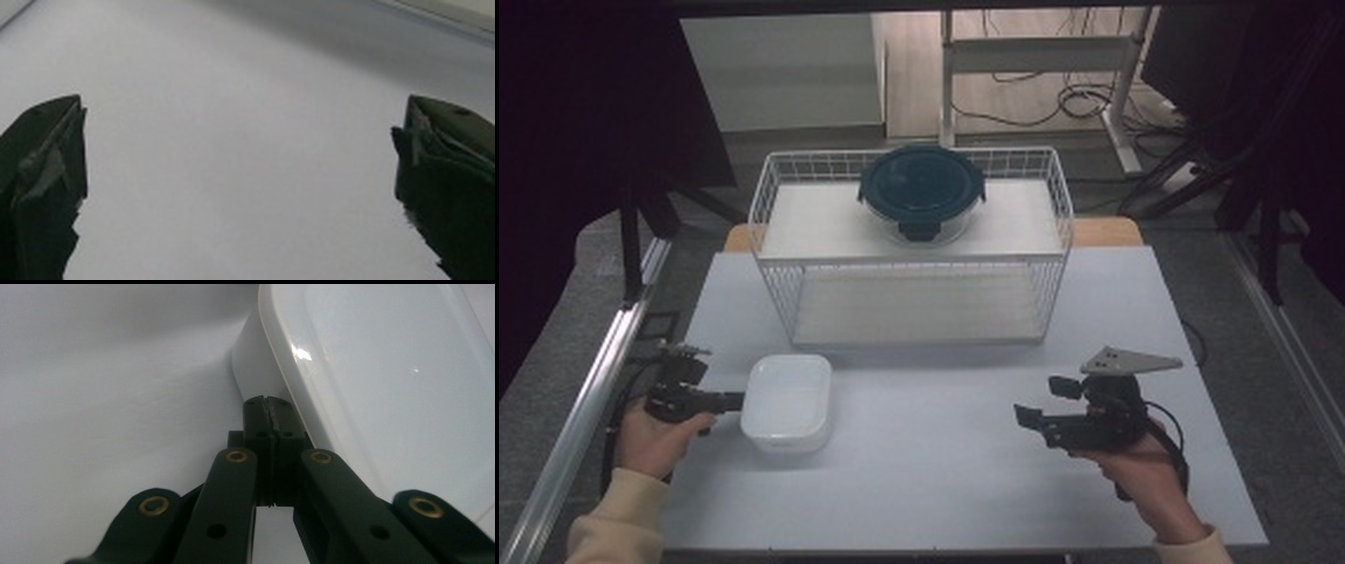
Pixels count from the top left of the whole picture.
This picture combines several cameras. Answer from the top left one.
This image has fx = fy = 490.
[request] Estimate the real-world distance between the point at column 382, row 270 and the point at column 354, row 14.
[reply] approximately 141 mm
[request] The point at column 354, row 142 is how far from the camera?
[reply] approximately 235 mm
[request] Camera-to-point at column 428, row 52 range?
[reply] approximately 252 mm
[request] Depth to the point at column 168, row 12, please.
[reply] approximately 303 mm
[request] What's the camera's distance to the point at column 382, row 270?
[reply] approximately 204 mm
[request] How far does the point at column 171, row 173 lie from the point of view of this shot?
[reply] approximately 243 mm
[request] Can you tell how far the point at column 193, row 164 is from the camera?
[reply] approximately 243 mm
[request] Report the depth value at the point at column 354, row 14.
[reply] approximately 275 mm
